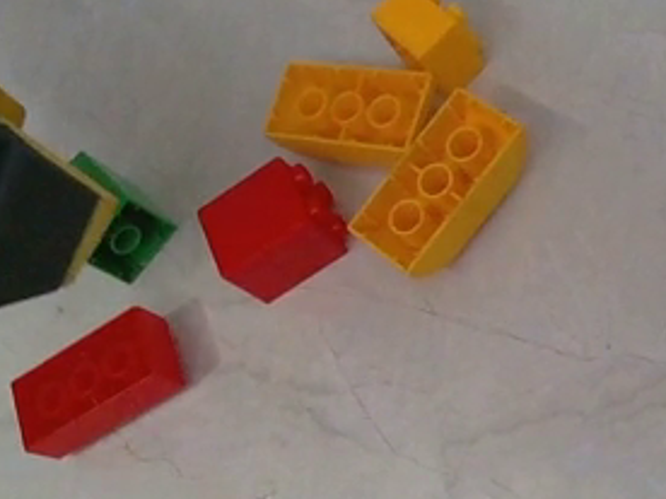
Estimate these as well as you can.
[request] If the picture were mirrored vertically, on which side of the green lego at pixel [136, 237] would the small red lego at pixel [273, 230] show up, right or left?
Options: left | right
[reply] right
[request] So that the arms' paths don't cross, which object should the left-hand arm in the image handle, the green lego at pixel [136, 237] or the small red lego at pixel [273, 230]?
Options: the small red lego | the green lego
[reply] the green lego
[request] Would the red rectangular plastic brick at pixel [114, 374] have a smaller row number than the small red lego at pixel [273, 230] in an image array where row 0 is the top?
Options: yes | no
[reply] no
